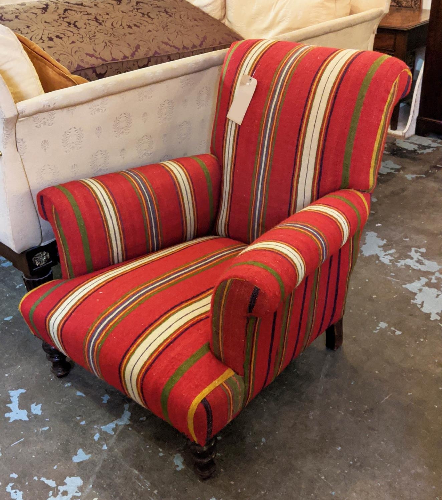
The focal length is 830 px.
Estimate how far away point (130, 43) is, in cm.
270.4
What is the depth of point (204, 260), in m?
2.252
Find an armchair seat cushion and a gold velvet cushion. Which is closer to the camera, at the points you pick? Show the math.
Armchair seat cushion: pixel (149, 332), depth ≈ 200.1 cm
Gold velvet cushion: pixel (49, 68), depth ≈ 233.9 cm
Depths: 200.1 < 233.9
Answer: armchair seat cushion
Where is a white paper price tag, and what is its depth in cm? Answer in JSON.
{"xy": [242, 98], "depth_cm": 231.4}
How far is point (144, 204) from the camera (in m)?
2.262
